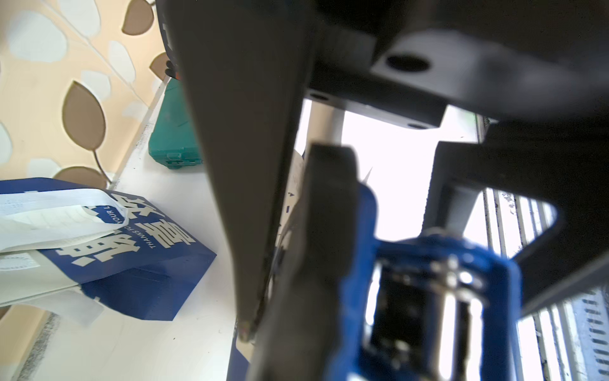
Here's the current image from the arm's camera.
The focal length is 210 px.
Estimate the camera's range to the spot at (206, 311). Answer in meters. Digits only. 0.338
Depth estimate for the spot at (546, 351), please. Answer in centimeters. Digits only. 27.5
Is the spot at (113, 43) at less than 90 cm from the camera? Yes.
